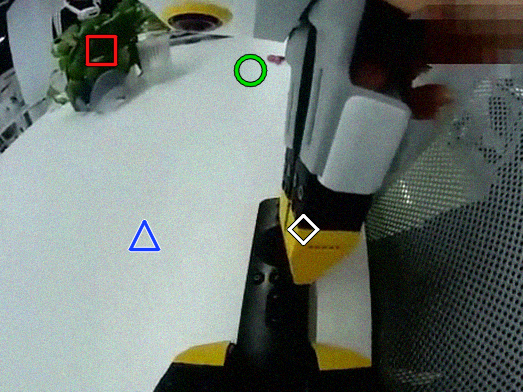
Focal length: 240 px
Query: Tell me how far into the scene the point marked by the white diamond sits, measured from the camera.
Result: 10 centimeters
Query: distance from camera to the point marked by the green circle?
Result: 53 centimeters
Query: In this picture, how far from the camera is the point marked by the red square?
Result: 41 centimeters
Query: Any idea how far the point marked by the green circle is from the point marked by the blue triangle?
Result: 49 centimeters
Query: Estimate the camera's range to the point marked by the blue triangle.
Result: 18 centimeters
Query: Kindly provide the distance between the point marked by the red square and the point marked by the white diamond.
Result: 65 centimeters
